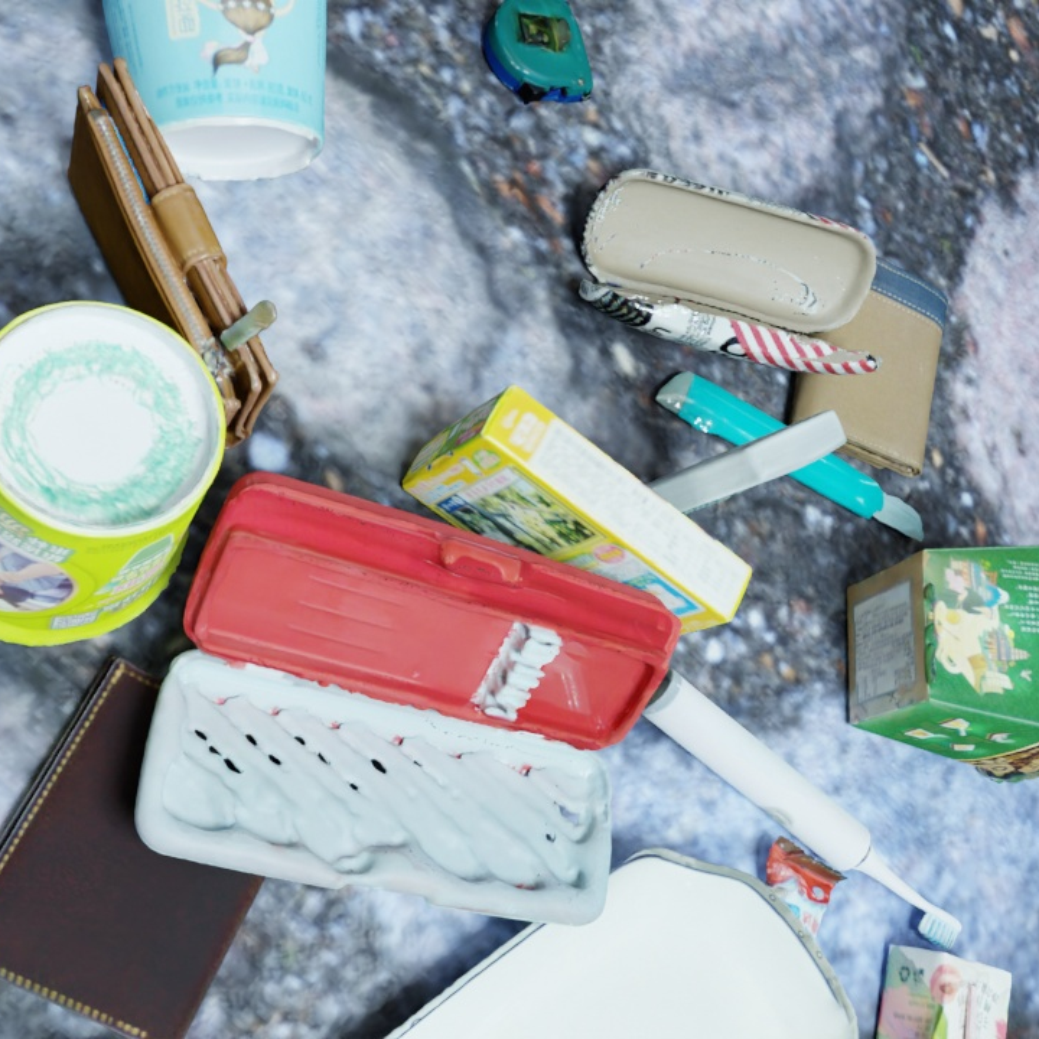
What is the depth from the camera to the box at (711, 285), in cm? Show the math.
Opposite edges: (584, 234), (860, 310)
Physical size parallel to the image plane: about 14.6 cm
Apparent size = sqrt((860 - 584)^2 + (310 - 234)^2) = 286 px
Focal length: about 1320 px
Distance = focal length * physical size / apparent size = 1320 * 14.6 / 286 = 67.4 cm
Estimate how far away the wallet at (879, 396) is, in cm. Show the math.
Opposite edges: (925, 282), (844, 453)
Physical size parallel to the image plane: about 10.7 cm
Apparent size = sqrt((925 - 844)^2 + (453 - 282)^2) = 189 px
Distance = focal length * physical size / apparent size = 1320 * 10.7 / 189 = 74.7 cm
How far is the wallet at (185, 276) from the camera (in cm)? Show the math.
Opposite edges: (78, 87), (252, 432)
Physical size parallel to the image plane: about 14.8 cm
Apparent size = sqrt((252 - 78)^2 + (432 - 87)^2) = 386 px
Distance = focal length * physical size / apparent size = 1320 * 14.8 / 386 = 50.6 cm
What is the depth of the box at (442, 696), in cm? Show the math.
Opposite edges: (150, 723), (611, 851)
Physical size parallel to the image plane: about 19.3 cm
Apparent size = sqrt((611 - 150)^2 + (851 - 723)^2) = 478 px
Distance = focal length * physical size / apparent size = 1320 * 19.3 / 478 = 53.3 cm
